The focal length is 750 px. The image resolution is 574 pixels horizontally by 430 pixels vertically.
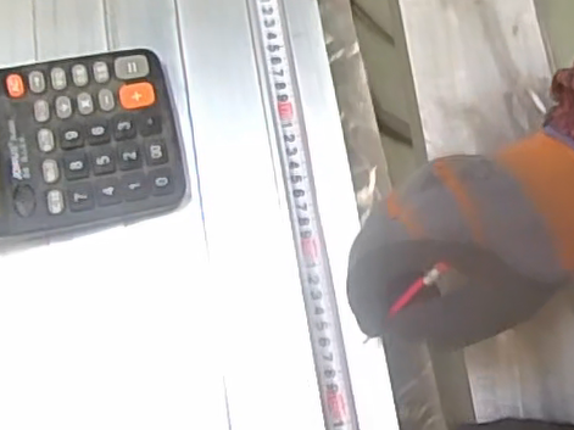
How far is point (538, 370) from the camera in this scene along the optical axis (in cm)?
48.2

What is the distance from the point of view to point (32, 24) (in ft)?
1.81

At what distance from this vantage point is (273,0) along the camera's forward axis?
21.21 inches

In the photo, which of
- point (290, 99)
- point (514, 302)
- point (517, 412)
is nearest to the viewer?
point (514, 302)

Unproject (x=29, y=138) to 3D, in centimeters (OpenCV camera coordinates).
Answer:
(-16.7, -5.0, 49.3)

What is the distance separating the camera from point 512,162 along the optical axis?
42.3 centimetres

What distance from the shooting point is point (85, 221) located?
48.3cm

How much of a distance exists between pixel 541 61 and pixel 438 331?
0.25 m

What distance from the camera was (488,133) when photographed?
0.52 m

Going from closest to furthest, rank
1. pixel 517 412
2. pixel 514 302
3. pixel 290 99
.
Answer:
pixel 514 302 → pixel 517 412 → pixel 290 99

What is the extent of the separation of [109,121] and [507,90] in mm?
277

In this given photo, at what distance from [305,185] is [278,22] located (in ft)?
0.40

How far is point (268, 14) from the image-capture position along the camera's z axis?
0.54 meters

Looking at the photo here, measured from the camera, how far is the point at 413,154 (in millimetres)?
1383

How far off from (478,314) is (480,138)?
165mm

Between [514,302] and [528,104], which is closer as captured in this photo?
[514,302]

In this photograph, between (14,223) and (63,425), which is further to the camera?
(63,425)

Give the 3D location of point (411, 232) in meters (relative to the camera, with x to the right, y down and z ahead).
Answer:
(0.063, 0.009, 0.383)

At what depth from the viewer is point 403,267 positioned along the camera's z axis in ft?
1.28

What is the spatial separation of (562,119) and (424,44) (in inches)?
6.44

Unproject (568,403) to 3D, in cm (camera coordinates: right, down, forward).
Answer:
(17.7, 11.8, 47.1)

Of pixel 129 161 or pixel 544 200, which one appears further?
pixel 129 161
